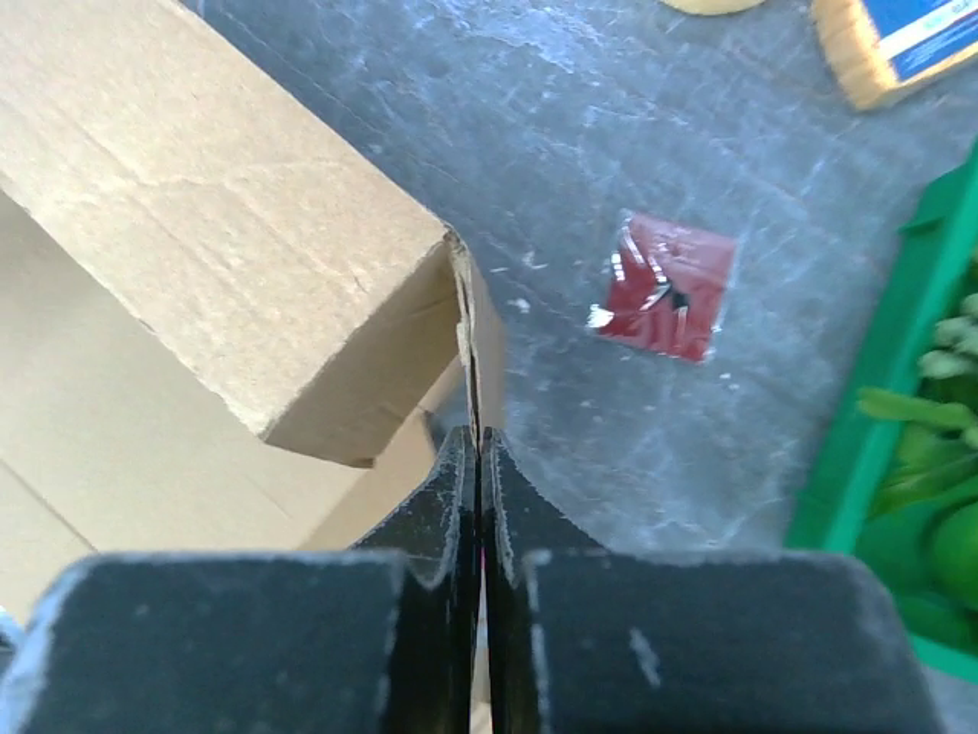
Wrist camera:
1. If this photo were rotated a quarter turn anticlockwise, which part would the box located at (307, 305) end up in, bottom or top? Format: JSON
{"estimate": "bottom"}
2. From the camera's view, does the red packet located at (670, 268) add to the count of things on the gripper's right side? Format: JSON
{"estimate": "yes"}
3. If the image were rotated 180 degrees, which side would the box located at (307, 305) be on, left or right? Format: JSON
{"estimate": "right"}
